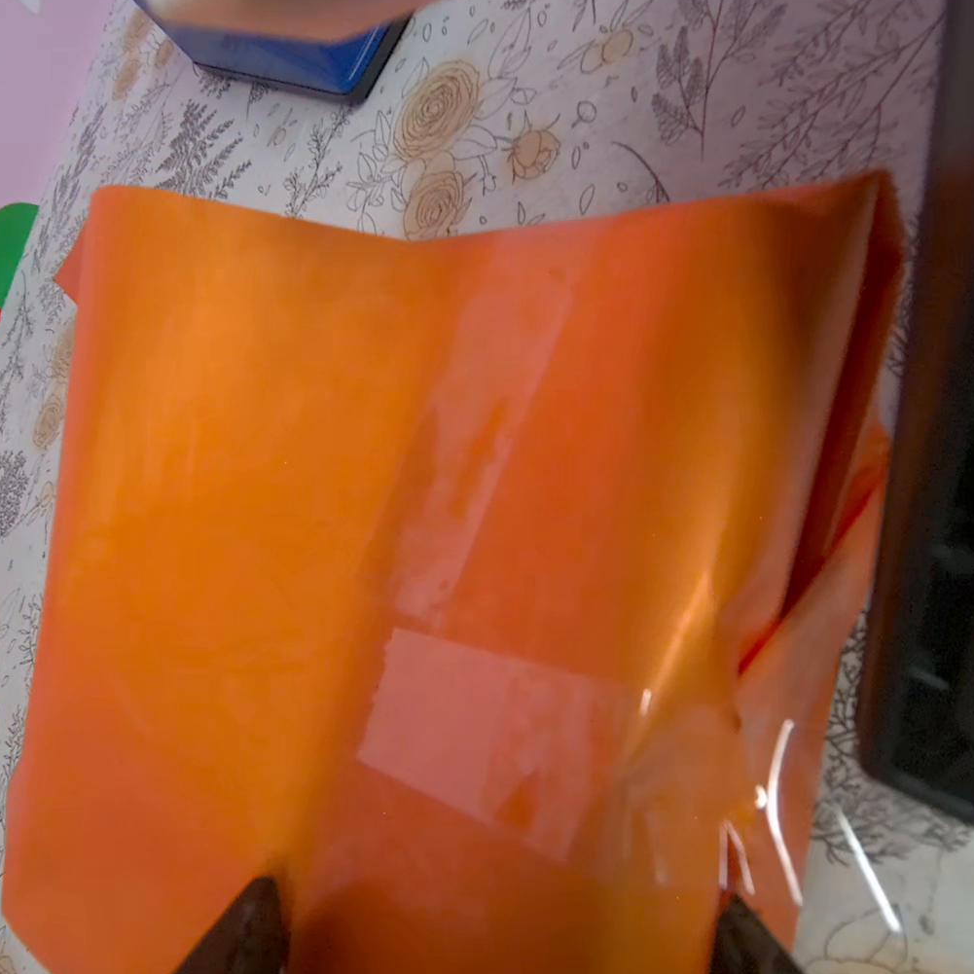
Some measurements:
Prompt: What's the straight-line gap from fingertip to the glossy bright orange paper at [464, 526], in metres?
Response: 0.052

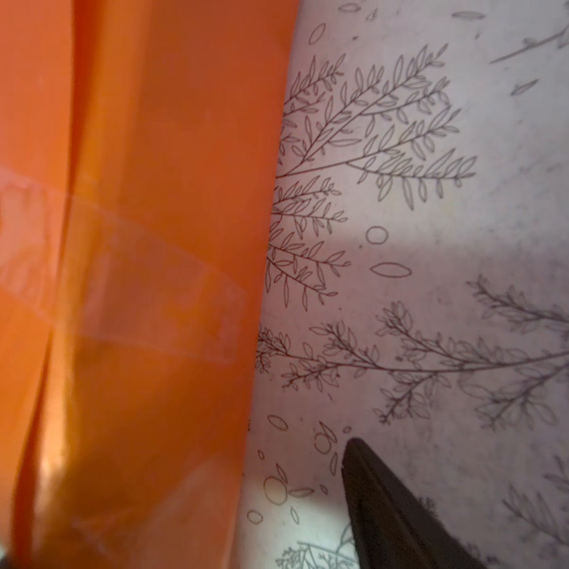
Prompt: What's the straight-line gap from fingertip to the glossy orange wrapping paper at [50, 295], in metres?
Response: 0.070

